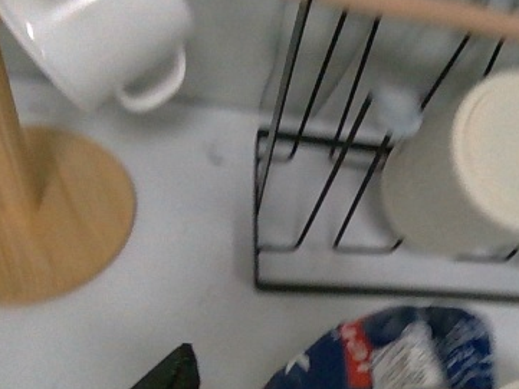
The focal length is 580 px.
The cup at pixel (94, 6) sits 8in from the gripper's fingertips.
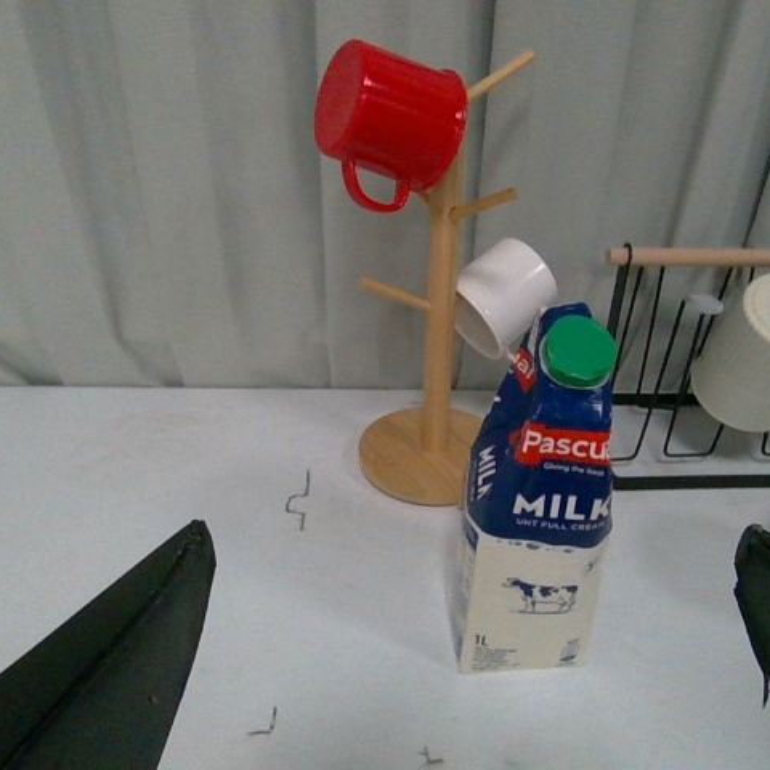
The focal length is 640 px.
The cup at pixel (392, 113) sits 12in from the gripper's fingertips.
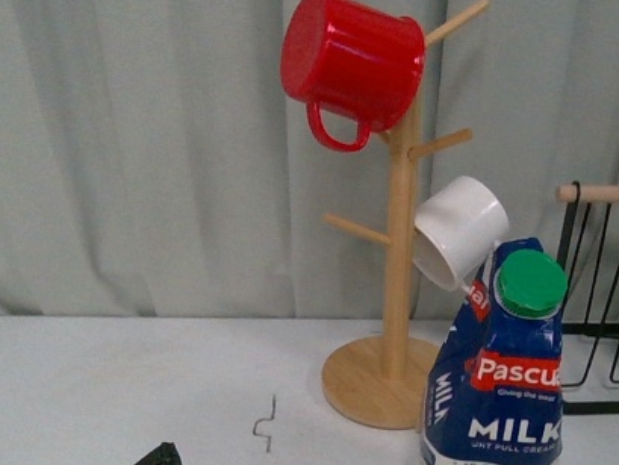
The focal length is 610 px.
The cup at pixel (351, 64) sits 12in from the gripper's fingertips.
